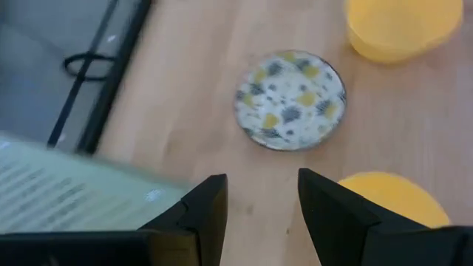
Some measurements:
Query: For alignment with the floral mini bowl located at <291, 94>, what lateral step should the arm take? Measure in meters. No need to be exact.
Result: Right 0.06 meters.
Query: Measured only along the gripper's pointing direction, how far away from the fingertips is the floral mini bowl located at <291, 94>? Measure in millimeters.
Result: ~212 millimeters.
